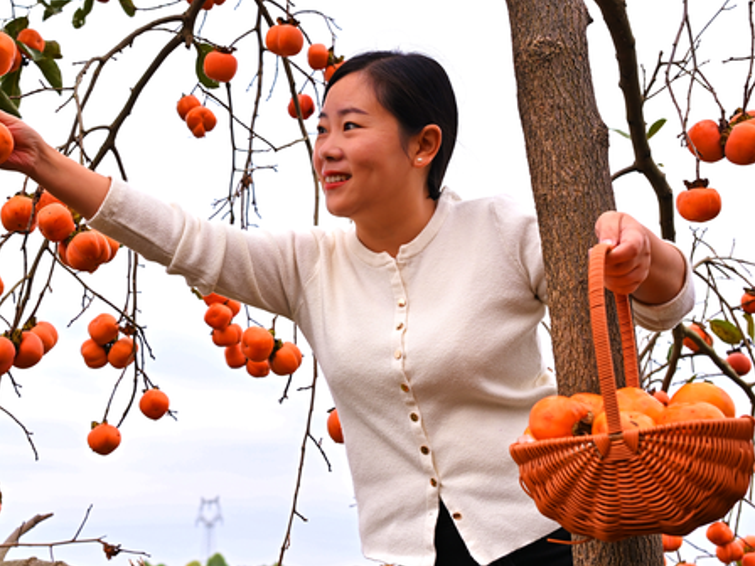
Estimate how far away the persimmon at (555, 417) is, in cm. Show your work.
Endpoints: (528, 417), (588, 416)
Actual size: about 6.5 cm
Size in the image = sqrt((588 - 528)^2 + (417 - 416)^2) = 60 px
Focal length: about 920 px
Depth = focal length * actual size / size in the image = 920 * 6.5 / 60 = 99.7 cm
